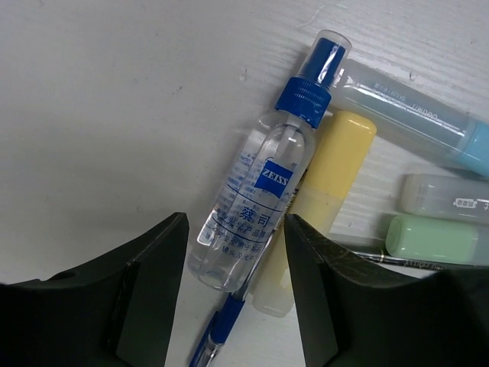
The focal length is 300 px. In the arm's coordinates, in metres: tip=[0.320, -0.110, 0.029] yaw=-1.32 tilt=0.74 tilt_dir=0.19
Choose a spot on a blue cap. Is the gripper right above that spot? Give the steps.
Blue cap: at (304, 99)
Where the gripper would land: (234, 220)
Error right in the image ≈ 0.032 m
Error up in the image ≈ 0.057 m
Image right, in the arm's axes = (cos(yaw), sin(yaw)) = (cos(-1.32), sin(-1.32)) = (0.248, -0.969)
Image up, in the arm's axes = (-sin(yaw), cos(yaw)) = (0.969, 0.248)
Move = error right × image right + error up × image up = 0.032 × (0.248, -0.969) + 0.057 × (0.969, 0.248) = (0.063, -0.017) m
Goal = tip + move = (0.320, -0.110) + (0.063, -0.017) = (0.383, -0.127) m
Distance to move = √(0.063² + (-0.017)²) = 0.065 m
Lined up (within 0.02 m)? 0.065 ≥ 0.02, so no
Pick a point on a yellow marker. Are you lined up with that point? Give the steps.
Yellow marker: at (325, 199)
Where the gripper would land: (234, 220)
Error right in the image ≈ 0.046 m
Error up in the image ≈ 0.009 m
Image right, in the arm's axes = (cos(yaw), sin(yaw)) = (cos(-1.32), sin(-1.32)) = (0.248, -0.969)
Image up, in the arm's axes = (-sin(yaw), cos(yaw)) = (0.969, 0.248)
Move = error right × image right + error up × image up = 0.046 × (0.248, -0.969) + 0.009 × (0.969, 0.248) = (0.020, -0.042) m
Goal = tip + move = (0.320, -0.110) + (0.020, -0.042) = (0.340, -0.152) m
Distance to move = √(0.020² + (-0.042)²) = 0.047 m
Lined up (within 0.02 m)? 0.047 ≥ 0.02, so no
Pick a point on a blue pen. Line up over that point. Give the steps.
Blue pen: at (221, 329)
Where the gripper would land: (234, 220)
Error right in the image ≈ -0.009 m
Error up in the image ≈ -0.071 m
Image right, in the arm's axes = (cos(yaw), sin(yaw)) = (cos(-1.32), sin(-1.32)) = (0.248, -0.969)
Image up, in the arm's axes = (-sin(yaw), cos(yaw)) = (0.969, 0.248)
Move = error right × image right + error up × image up = -0.009 × (0.248, -0.969) + (-0.071) × (0.969, 0.248) = (-0.071, -0.009) m
Goal = tip + move = (0.320, -0.110) + (-0.071, -0.009) = (0.249, -0.119) m
Distance to move = √((-0.071)² + (-0.009)²) = 0.072 m
Lined up before the move (within 0.02 m)? 0.072 ≥ 0.02, so no
